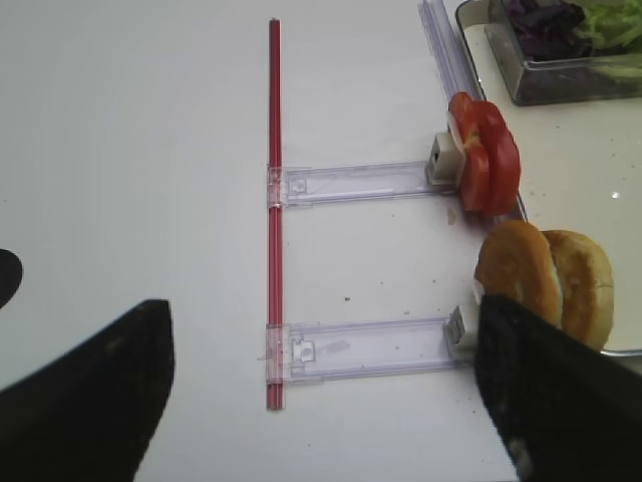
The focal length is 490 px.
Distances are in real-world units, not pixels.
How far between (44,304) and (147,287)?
7.4 centimetres

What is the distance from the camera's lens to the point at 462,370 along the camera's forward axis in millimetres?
321

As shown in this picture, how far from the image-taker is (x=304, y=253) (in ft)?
1.224

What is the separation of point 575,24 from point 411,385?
0.360 metres

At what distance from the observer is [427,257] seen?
367 millimetres

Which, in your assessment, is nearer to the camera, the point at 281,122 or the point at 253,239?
the point at 253,239

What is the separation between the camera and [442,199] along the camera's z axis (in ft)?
1.294

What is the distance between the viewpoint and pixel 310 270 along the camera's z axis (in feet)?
1.197

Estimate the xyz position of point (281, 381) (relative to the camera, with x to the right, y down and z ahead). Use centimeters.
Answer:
(-2.7, 10.6, 32.1)

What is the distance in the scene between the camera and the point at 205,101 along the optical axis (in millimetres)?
467

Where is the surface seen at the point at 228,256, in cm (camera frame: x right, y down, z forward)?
(-7.2, 2.9, 37.5)

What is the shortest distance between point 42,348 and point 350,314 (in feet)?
0.702

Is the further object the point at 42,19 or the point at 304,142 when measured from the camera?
the point at 42,19

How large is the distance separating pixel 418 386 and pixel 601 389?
0.256m

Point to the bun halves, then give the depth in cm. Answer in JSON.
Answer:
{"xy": [547, 281], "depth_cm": 25.3}

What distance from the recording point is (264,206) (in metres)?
0.398

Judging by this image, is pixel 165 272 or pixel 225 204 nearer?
pixel 165 272

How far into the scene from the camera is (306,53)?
1.632ft
